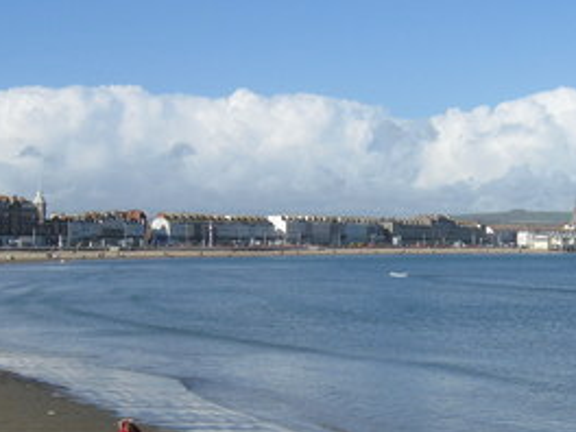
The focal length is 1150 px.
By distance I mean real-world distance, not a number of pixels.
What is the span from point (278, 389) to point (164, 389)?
107 inches

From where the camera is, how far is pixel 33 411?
21254mm

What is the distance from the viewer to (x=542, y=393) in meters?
26.9

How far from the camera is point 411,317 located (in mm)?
56471

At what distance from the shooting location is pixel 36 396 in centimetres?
2370

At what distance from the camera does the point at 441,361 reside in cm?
3465

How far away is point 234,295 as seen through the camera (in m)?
77.5

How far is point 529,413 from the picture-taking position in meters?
23.5

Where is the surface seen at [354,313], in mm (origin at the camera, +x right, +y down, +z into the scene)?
(3480, 5089, 59658)

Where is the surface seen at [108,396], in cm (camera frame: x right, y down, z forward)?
(-379, 382, 2438)

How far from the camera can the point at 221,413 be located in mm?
22466

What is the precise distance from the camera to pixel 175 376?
29682 millimetres

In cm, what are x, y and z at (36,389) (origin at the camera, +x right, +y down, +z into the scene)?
(-542, 376, 2495)

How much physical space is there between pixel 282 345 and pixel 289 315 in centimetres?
1779
